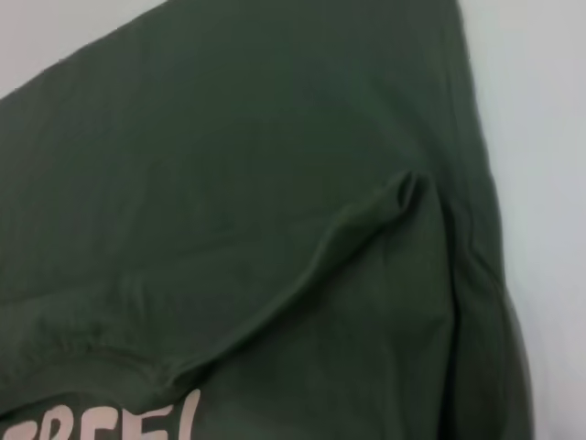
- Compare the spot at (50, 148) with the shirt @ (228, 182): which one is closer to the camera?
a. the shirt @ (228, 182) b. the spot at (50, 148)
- a.
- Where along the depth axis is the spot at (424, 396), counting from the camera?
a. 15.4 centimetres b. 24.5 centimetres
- b.
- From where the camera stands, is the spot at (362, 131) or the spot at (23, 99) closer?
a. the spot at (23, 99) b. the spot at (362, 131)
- b.
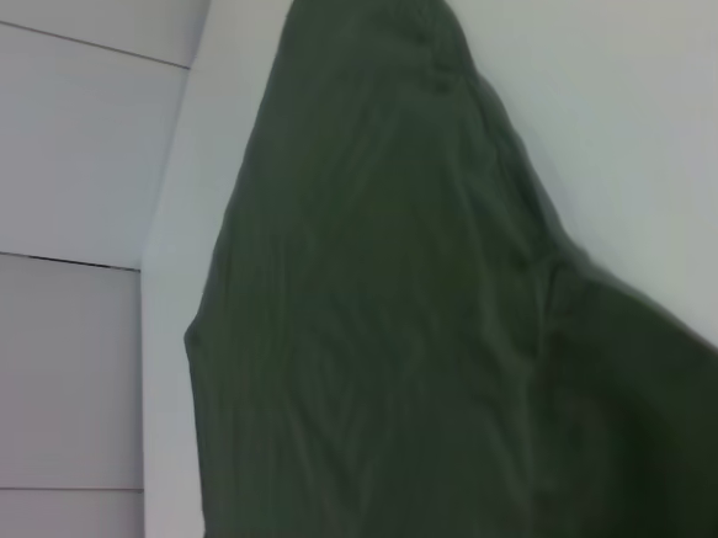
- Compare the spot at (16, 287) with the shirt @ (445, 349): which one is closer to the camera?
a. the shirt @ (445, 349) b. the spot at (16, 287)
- a.
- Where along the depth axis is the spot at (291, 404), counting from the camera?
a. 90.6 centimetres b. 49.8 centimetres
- b.
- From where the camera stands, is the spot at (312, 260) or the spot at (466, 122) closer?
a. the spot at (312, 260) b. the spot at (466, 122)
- b.
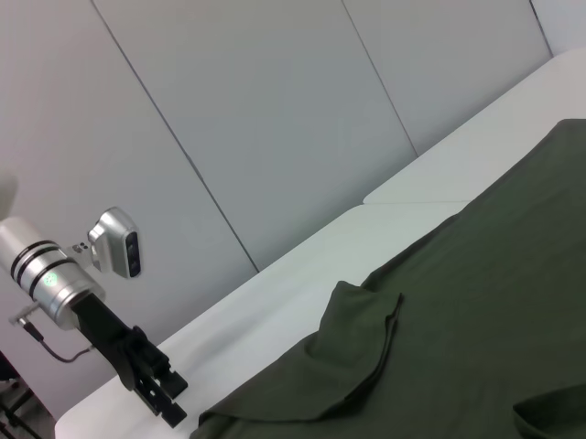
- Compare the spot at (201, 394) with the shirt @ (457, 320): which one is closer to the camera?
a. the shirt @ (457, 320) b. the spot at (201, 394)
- a.
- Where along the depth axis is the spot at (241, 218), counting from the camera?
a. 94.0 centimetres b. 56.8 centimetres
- a.
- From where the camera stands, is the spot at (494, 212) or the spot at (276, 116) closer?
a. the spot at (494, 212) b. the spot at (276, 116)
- a.
